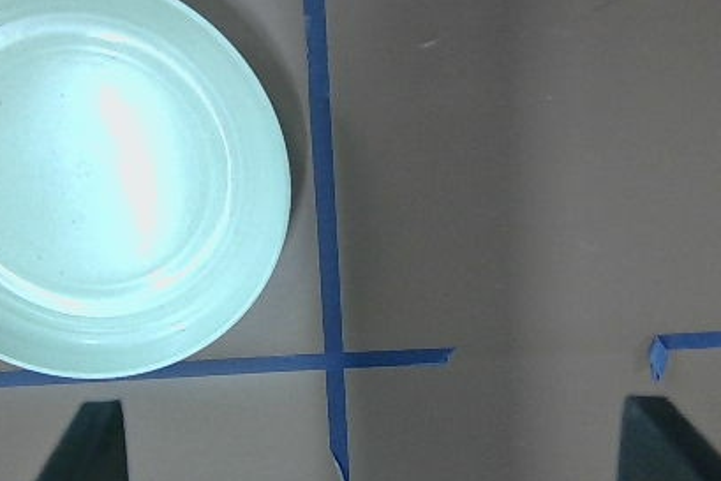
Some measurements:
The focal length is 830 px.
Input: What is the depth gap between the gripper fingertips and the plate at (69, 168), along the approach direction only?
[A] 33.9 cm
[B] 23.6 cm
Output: [B]
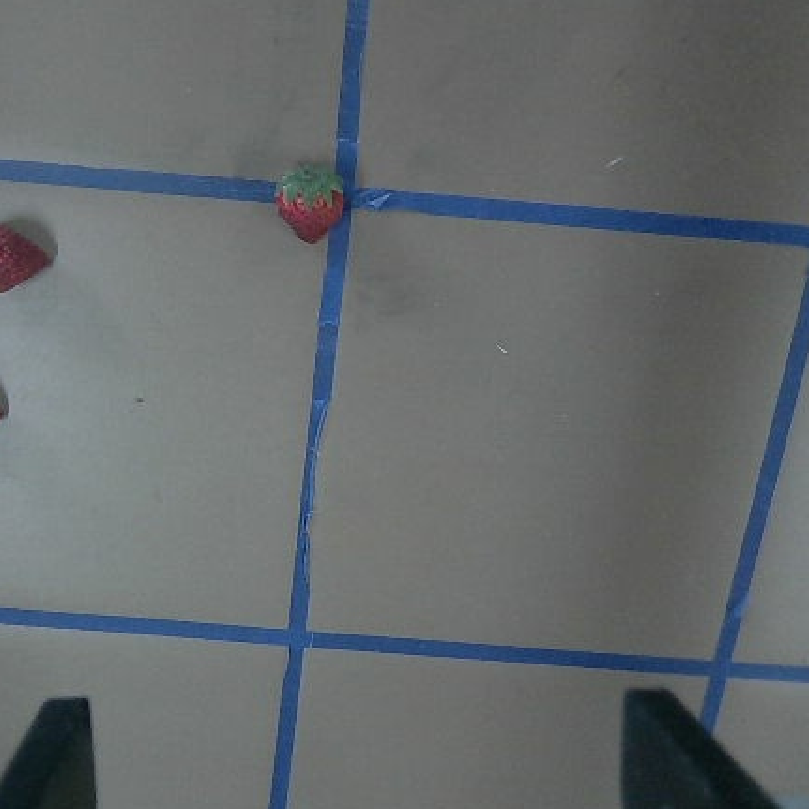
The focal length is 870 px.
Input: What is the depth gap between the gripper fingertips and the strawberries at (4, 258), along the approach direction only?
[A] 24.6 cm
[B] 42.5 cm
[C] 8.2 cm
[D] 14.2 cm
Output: [A]
